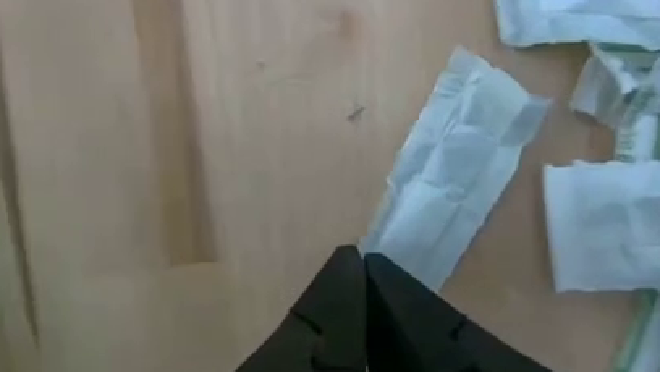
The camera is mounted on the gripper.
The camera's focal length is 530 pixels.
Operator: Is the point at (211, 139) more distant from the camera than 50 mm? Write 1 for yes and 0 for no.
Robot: 1
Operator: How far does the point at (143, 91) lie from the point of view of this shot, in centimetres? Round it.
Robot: 11 cm from the camera.
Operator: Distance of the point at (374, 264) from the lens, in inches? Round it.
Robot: Somewhere near 4 in.
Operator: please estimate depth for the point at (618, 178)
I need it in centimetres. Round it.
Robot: The depth is 10 cm.
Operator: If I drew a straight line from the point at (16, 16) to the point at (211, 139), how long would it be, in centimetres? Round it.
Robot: Close to 5 cm.
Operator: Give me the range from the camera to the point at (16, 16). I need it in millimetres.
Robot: Its depth is about 115 mm.
